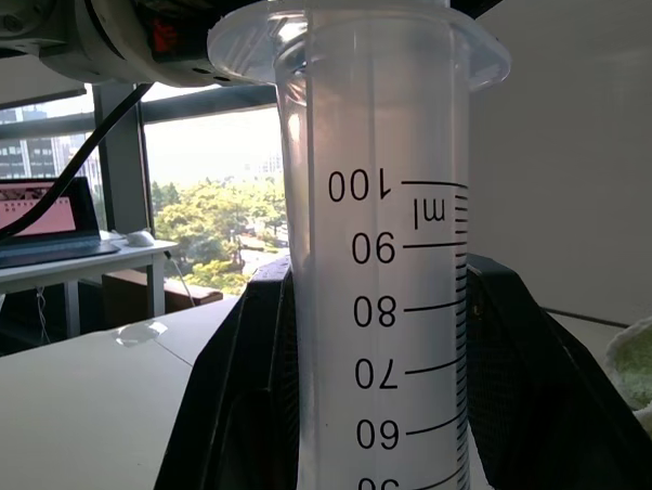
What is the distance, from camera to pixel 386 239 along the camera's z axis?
6.8cm

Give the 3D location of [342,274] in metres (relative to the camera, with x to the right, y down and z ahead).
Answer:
(0.003, 0.005, 0.070)

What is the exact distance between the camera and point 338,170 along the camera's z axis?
6.8 centimetres

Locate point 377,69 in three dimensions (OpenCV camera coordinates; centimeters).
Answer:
(0.8, -2.7, 6.6)

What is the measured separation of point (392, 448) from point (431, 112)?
5.6 centimetres

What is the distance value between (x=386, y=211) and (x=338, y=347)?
0.94 inches

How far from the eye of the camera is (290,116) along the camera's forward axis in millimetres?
74

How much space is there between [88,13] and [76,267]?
994 mm

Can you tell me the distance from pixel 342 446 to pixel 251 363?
26 millimetres

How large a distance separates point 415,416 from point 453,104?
52 millimetres

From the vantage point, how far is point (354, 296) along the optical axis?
69mm

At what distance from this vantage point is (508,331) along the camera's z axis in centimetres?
6.5

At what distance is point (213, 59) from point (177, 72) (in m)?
0.078

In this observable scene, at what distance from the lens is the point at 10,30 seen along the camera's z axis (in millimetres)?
145

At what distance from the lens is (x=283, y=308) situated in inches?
2.85

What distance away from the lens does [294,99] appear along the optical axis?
2.87 inches

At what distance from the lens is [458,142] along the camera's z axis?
7.1 centimetres

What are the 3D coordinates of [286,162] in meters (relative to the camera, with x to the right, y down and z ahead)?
(-0.007, -0.015, 0.075)
